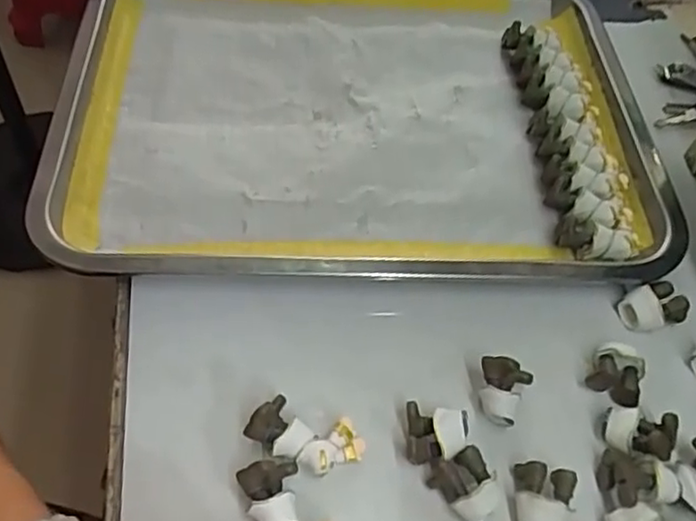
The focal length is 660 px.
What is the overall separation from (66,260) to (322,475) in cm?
15.8

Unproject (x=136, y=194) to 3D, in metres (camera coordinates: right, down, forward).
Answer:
(-0.118, -0.037, 0.361)

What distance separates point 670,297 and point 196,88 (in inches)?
11.82

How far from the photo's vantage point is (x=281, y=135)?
39.3cm

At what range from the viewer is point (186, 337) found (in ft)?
1.05

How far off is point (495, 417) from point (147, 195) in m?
0.22

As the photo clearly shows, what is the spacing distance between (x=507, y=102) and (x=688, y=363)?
7.50 inches

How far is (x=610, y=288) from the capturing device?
0.35m

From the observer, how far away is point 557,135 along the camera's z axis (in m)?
0.39

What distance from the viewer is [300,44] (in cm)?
44.7

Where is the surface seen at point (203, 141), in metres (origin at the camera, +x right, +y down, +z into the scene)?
(-0.086, -0.071, 0.386)

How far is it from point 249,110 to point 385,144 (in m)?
0.09

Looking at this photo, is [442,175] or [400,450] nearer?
[400,450]

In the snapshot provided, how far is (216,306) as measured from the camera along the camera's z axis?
32.8 cm

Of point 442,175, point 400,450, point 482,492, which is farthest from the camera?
point 442,175

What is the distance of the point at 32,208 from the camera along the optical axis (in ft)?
1.06

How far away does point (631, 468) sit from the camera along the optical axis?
0.29 m

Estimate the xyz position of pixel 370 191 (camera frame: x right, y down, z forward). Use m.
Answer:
(0.012, -0.040, 0.369)

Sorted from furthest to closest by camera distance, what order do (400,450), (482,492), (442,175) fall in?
(442,175)
(400,450)
(482,492)

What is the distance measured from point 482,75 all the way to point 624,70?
0.10 m

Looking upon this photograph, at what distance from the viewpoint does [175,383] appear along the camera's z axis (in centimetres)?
31.1

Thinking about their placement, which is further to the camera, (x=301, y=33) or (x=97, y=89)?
(x=301, y=33)

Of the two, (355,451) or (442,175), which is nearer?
(355,451)
